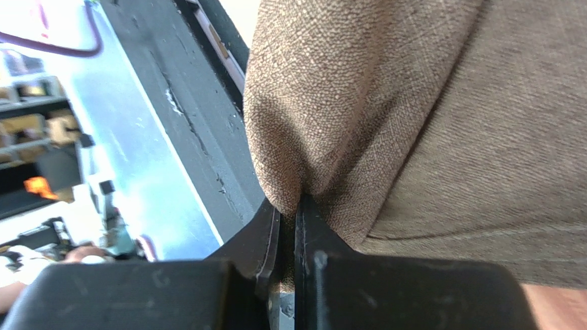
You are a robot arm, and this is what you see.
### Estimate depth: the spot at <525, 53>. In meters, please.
0.089 m

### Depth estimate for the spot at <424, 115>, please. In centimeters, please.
11.1 cm

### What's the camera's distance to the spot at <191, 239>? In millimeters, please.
359 mm

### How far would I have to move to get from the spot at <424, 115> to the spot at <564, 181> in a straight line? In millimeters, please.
43 mm

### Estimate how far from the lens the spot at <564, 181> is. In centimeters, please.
9.2 cm

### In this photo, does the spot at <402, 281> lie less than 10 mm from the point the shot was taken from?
no

